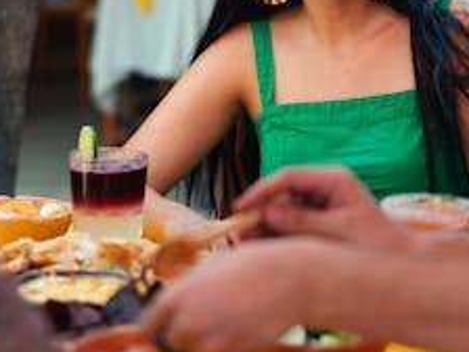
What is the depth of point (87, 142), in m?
2.25
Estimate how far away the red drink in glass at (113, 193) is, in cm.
225.4
